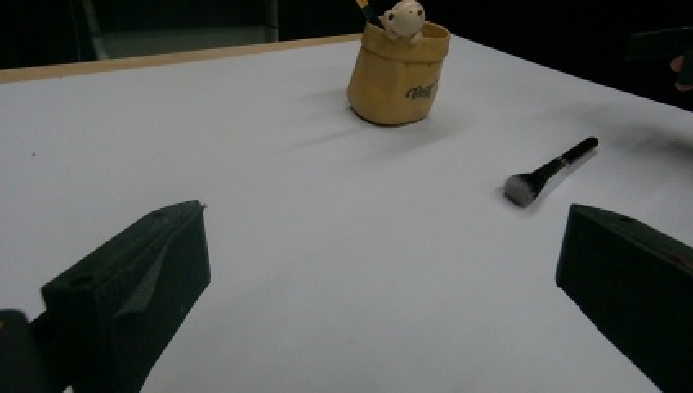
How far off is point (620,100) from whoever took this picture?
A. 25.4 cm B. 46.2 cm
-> B. 46.2 cm
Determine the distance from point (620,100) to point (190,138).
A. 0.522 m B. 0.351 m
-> A. 0.522 m
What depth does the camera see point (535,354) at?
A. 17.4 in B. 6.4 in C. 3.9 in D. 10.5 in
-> B. 6.4 in
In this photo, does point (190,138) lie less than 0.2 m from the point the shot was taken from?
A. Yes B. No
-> B. No
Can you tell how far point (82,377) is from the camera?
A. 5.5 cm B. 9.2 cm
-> A. 5.5 cm
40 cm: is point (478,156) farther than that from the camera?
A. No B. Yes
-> A. No
